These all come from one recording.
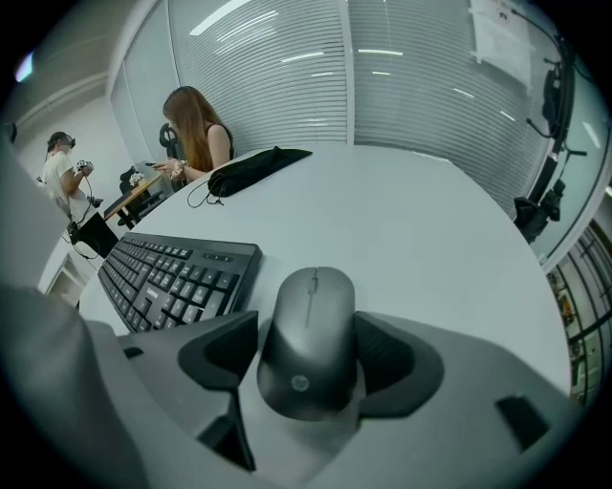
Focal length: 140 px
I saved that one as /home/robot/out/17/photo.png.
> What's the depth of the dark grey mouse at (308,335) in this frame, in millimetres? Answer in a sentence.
I'd say 73 mm.
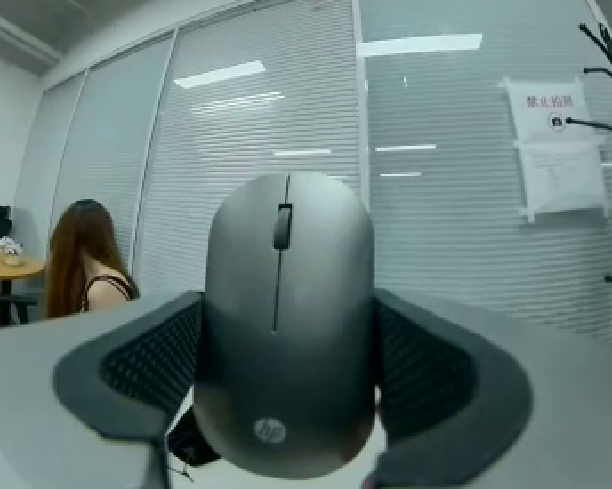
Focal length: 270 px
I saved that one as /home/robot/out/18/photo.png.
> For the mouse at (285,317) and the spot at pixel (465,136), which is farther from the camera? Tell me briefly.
The spot at pixel (465,136).
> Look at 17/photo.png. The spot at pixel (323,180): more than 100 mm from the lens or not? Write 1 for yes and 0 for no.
1
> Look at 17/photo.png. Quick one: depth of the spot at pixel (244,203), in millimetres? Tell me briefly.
256 mm.
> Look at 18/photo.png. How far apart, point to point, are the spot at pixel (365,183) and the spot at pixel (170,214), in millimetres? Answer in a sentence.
That's roughly 864 mm.
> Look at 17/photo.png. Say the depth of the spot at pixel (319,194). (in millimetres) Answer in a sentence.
The spot at pixel (319,194) sits about 246 mm away.
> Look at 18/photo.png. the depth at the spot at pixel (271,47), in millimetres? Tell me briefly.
Roughly 953 mm.
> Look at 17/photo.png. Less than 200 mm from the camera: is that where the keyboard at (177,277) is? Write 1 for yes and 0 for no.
1
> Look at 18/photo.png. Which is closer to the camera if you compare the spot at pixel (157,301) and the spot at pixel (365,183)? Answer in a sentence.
The spot at pixel (157,301) is in front.
